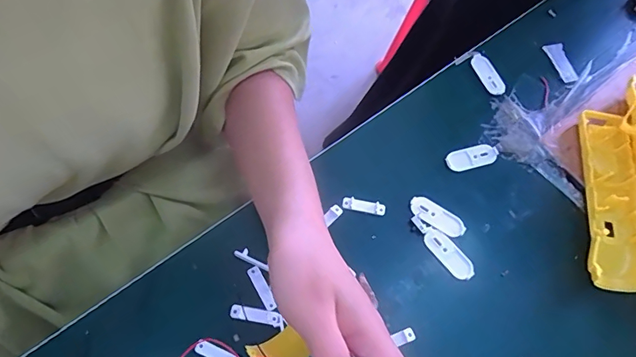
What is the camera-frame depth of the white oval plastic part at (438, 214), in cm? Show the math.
Opposite edges: (410, 200), (464, 232)
Real size across the line of sight ~ 5.5 cm
Size in the image = sqrt((464 - 410)**2 + (232 - 200)**2) = 63 px
Focal length ~ 440 px
Depth = focal length * real size / size in the image = 440 * 5.5 / 63 = 38.4 cm
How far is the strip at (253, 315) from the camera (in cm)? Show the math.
Opposite edges: (230, 310), (284, 321)
Real size across the line of sight ~ 4.3 cm
Size in the image = sqrt((284 - 230)**2 + (321 - 310)**2) = 55 px
Depth = focal length * real size / size in the image = 440 * 4.3 / 55 = 34.4 cm
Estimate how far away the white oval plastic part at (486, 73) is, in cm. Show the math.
Opposite edges: (474, 54), (500, 95)
Real size across the line of sight ~ 5.0 cm
Size in the image = sqrt((500 - 474)**2 + (95 - 54)**2) = 49 px
Depth = focal length * real size / size in the image = 440 * 5.0 / 49 = 44.9 cm
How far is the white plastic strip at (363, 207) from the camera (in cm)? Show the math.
Opposite edges: (342, 201), (385, 210)
Real size across the line of sight ~ 3.9 cm
Size in the image = sqrt((385 - 342)**2 + (210 - 201)**2) = 44 px
Depth = focal length * real size / size in the image = 440 * 3.9 / 44 = 39.0 cm
